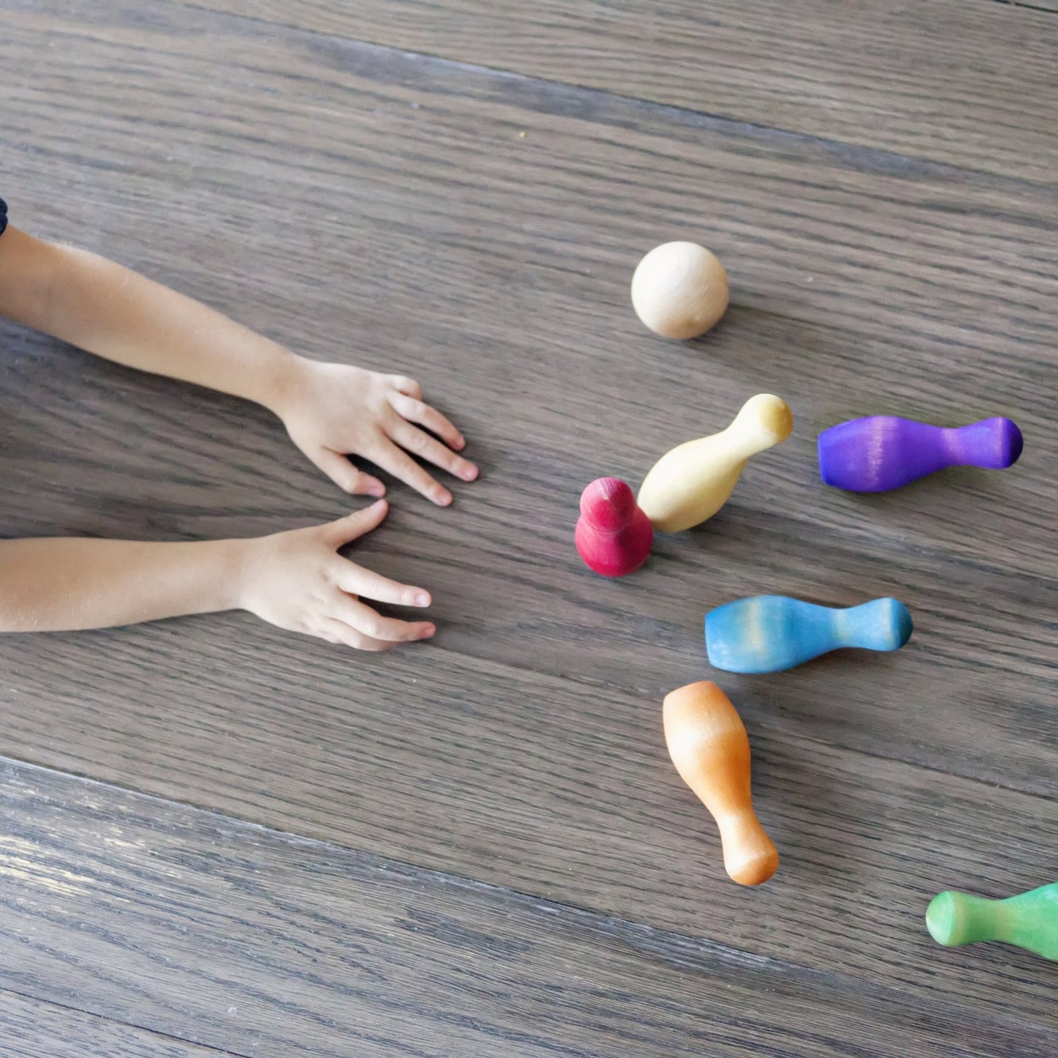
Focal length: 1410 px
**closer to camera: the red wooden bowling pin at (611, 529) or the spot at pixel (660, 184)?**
the red wooden bowling pin at (611, 529)

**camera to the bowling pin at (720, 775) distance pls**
738 mm

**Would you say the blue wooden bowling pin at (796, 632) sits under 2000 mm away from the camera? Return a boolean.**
true

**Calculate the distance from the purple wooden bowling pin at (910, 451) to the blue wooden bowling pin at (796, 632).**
116 mm

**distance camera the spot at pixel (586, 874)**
777 mm

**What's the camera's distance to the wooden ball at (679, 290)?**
776 mm

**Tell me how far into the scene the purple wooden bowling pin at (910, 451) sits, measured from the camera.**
761 mm

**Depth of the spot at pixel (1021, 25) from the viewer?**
837 mm

